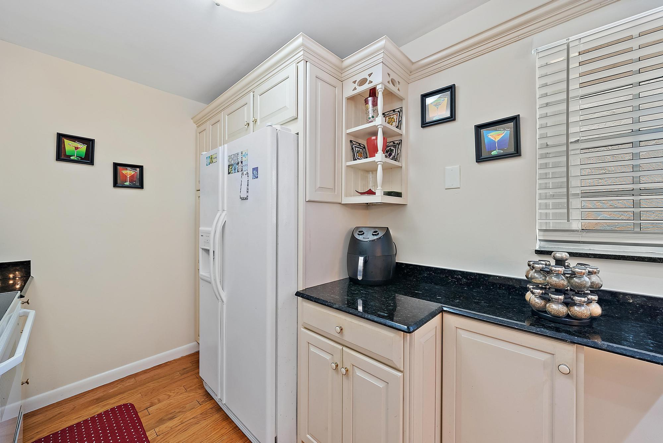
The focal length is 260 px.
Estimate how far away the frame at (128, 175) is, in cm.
211.0
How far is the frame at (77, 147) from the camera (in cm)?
188.7
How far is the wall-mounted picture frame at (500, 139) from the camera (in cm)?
127.0
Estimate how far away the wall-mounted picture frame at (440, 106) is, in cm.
146.5
